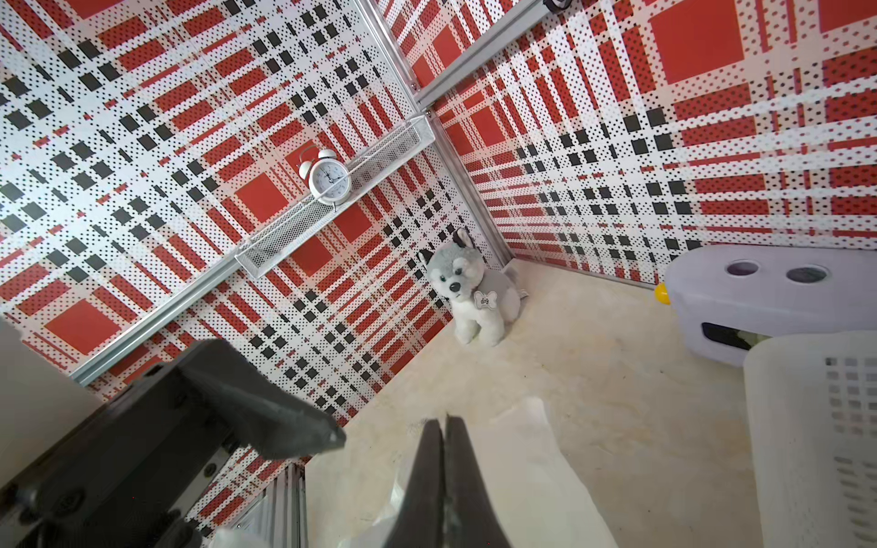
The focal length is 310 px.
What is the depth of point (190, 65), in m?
0.553
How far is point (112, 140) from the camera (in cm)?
52.4
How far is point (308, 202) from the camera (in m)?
0.633
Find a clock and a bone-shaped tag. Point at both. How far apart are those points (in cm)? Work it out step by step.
Clock: at (327, 176), depth ≈ 59.5 cm
Bone-shaped tag: at (485, 301), depth ≈ 62.6 cm
Offset across the image ≈ 38.8 cm
Depth offset = 62.6 − 59.5 = 3.1 cm
Straight-line distance = √(offset across the image² + depth offset²) = √(38.8² + 3.1²) = 38.9 cm
